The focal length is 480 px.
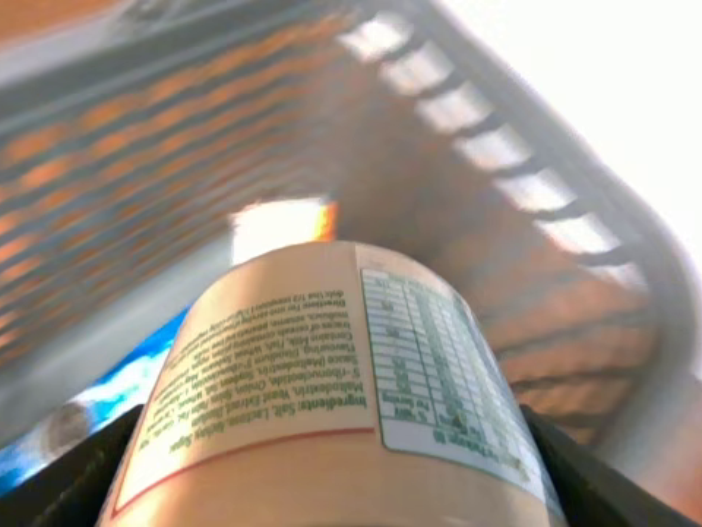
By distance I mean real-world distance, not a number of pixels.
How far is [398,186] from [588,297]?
0.501 ft

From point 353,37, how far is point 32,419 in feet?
1.168

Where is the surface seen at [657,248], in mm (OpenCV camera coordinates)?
(157, -8, 252)

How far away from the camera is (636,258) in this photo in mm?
260

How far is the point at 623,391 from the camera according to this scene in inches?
9.08

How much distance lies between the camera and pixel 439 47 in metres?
0.284

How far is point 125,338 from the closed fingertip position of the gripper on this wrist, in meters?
0.337

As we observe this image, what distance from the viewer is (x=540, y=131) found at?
271 millimetres

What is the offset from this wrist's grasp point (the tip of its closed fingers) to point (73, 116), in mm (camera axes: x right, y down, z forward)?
(-126, -104, 123)

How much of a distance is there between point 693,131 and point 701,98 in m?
0.030

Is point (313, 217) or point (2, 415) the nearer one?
point (2, 415)

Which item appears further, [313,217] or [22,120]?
[313,217]

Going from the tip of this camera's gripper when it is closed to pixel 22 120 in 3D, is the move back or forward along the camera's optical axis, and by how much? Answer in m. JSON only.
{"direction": "forward", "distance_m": 0.105}

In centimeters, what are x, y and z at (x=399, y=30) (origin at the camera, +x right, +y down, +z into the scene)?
(2.9, -14.2, 29.0)

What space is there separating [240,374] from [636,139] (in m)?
0.539

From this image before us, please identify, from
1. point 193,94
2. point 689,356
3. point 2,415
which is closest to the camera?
point 689,356

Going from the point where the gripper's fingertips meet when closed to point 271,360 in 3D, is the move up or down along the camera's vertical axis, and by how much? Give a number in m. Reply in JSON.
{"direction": "up", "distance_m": 0.020}

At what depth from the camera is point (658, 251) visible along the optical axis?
25.2 cm

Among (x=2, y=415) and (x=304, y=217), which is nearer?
(x=2, y=415)

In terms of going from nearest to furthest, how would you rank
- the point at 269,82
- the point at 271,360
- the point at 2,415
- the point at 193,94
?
the point at 271,360
the point at 193,94
the point at 269,82
the point at 2,415

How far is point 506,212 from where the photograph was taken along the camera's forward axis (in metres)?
0.312

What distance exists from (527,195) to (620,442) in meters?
0.149

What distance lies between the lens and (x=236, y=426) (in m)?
0.061

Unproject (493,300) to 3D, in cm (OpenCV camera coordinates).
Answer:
(10.5, 2.8, 35.7)

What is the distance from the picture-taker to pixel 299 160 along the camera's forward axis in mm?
399

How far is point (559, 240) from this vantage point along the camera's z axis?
29.5cm

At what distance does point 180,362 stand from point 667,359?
233 millimetres
